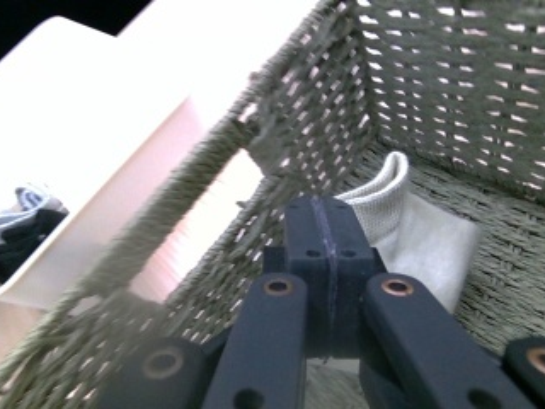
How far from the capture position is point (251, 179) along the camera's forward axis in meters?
0.290

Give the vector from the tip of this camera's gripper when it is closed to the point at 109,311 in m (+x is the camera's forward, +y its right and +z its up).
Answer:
(0.038, -0.077, -0.035)

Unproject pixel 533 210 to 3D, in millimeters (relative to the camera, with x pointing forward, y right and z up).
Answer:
(195, 142, -3)

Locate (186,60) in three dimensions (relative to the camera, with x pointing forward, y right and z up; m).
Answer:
(0.412, -0.095, 0.160)

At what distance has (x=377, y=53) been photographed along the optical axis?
0.636ft

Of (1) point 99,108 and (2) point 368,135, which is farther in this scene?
(1) point 99,108

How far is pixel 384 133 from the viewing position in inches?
9.67

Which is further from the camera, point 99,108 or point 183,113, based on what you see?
point 99,108

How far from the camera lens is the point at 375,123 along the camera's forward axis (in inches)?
9.54

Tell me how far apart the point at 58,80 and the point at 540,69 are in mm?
453

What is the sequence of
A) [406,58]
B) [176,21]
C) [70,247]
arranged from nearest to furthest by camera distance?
[406,58] < [70,247] < [176,21]

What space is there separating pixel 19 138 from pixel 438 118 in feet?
1.320

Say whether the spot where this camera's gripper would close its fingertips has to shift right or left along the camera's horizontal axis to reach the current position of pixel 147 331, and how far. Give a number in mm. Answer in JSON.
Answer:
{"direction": "left", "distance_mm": 70}

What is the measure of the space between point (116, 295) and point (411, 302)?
0.120 m

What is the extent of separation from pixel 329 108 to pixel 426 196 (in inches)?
3.19

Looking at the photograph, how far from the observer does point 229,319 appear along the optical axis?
222 millimetres

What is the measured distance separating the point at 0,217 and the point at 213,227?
147 mm

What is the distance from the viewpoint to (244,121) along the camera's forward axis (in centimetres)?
16.1

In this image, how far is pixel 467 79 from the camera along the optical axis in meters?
0.169

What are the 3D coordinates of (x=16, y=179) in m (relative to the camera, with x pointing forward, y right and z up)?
(0.375, -0.257, 0.025)

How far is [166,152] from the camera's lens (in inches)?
10.00

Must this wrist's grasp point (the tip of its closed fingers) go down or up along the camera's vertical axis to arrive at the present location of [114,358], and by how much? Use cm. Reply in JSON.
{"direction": "down", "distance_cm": 6.0}

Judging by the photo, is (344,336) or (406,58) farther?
(406,58)

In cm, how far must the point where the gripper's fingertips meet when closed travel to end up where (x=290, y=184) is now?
9.2

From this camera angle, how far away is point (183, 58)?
0.415 metres

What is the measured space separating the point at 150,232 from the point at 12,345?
0.239 metres

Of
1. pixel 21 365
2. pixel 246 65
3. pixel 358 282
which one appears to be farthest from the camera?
pixel 246 65
